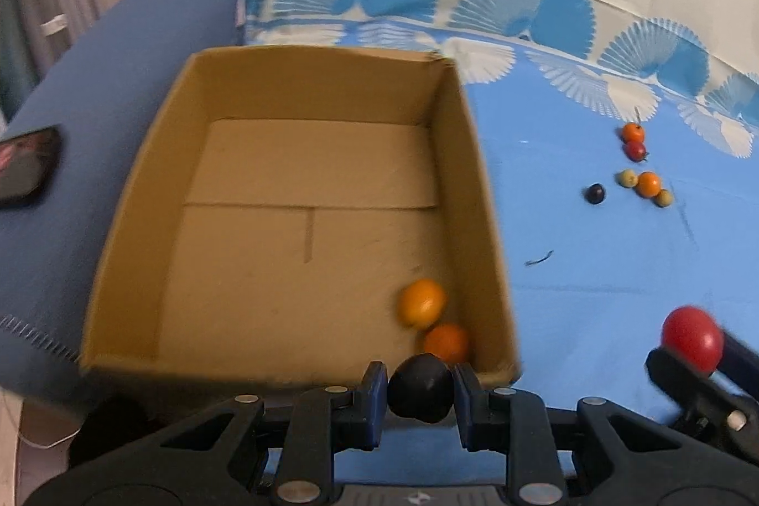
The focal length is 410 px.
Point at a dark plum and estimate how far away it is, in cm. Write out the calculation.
Pixel: (420, 394)
Edge pixels: (415, 419), (430, 354)
Size in pixels = √((430 − 415)² + (419 − 354)²) = 67 px
Physical size ≈ 2.3 cm
Distance from the camera = focal length × physical size / size in pixels = 410 × 2.3 / 67 = 14.1 cm
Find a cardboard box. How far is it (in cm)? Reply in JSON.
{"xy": [301, 86], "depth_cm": 40.3}
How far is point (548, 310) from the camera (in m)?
0.408
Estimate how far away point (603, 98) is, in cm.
61.1
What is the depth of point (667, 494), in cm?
5.3
